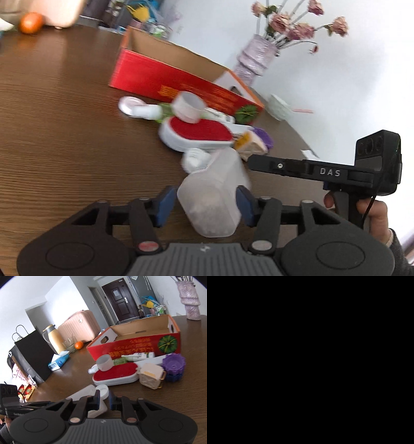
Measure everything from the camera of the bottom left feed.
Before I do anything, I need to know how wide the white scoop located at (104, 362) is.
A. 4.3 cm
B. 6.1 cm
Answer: A
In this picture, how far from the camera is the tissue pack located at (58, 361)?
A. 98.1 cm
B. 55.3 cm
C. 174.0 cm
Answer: B
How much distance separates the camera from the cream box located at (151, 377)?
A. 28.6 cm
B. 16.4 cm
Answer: B
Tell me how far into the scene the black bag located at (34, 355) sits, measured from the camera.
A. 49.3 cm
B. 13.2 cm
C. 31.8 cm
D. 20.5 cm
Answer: A
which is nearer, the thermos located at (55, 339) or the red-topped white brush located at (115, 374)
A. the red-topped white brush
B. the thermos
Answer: A
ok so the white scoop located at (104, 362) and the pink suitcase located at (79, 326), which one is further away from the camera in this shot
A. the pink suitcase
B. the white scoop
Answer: A
